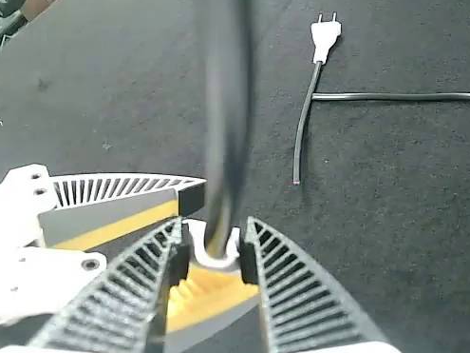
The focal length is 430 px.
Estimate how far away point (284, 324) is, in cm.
8.7
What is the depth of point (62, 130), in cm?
39.5
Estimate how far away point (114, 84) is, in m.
0.409
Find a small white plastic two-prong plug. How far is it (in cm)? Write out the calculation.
Pixel: (326, 31)
Edge pixels: (312, 39), (337, 37)
Size in pixels = √((337 - 312)² + (39 - 37)²) = 25 px
Physical size ≈ 1.9 cm
Distance from the camera = focal length × physical size / size in pixels = 430 × 1.9 / 25 = 32.7 cm
